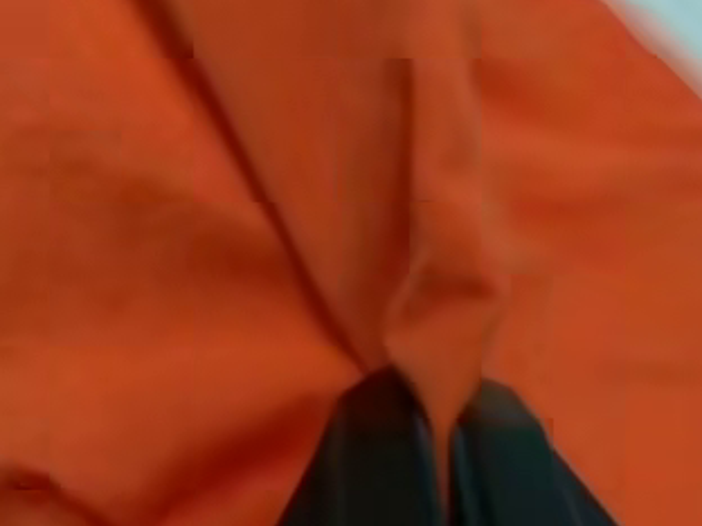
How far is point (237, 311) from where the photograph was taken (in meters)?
0.110

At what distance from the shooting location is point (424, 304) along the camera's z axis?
8.2cm

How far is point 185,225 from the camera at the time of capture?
0.109 m

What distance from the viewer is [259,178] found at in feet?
0.345

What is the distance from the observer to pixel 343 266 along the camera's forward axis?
0.097 meters

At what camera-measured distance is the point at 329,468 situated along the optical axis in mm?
72

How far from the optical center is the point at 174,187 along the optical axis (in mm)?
108

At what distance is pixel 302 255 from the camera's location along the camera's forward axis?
102 millimetres
